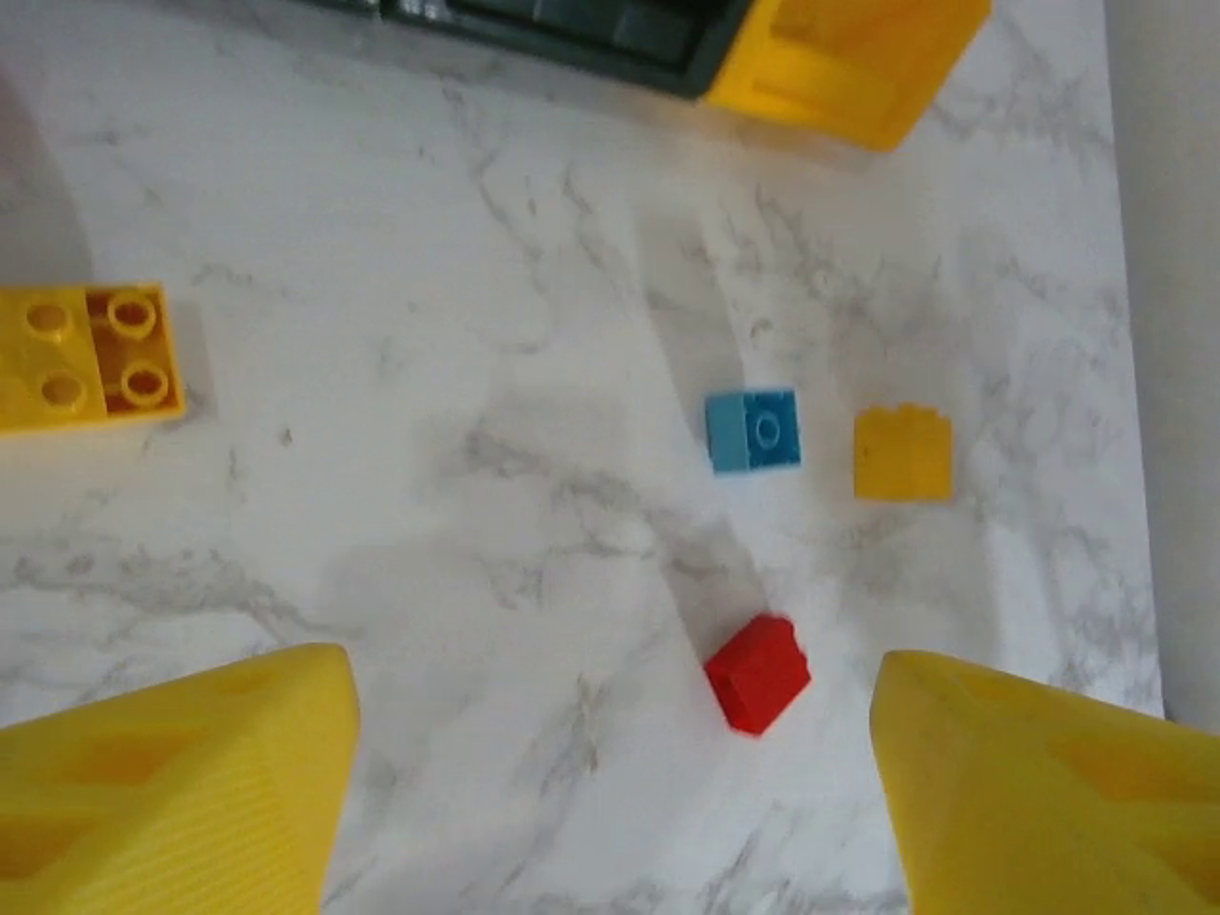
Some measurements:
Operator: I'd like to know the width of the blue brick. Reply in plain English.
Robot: Width-wise, the blue brick comes in at 1.4 in.
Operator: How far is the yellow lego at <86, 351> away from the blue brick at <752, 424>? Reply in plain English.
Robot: Taking depth into account, the yellow lego at <86, 351> and the blue brick at <752, 424> are 8.4 in apart.
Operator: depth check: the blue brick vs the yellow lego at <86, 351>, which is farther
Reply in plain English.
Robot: Of the blue brick and the yellow lego at <86, 351>, the one sitting further away is the blue brick.
